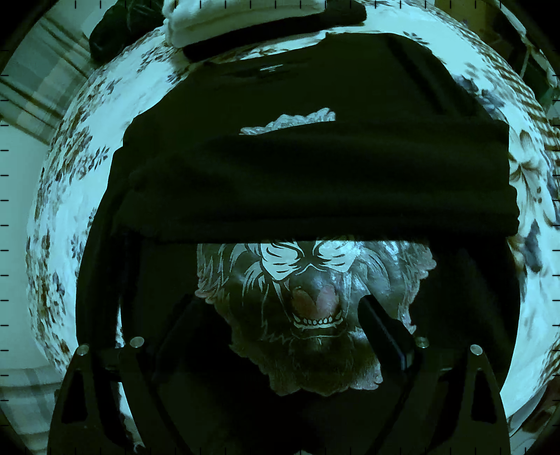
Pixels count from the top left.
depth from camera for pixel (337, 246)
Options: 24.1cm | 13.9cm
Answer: 13.9cm
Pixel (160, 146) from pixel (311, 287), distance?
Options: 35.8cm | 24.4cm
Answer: 24.4cm
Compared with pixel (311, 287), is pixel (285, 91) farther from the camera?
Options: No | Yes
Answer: Yes
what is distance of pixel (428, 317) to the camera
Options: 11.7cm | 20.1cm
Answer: 11.7cm
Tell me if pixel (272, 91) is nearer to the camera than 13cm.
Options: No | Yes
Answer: No
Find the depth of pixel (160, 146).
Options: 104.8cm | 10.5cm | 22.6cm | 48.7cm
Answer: 22.6cm
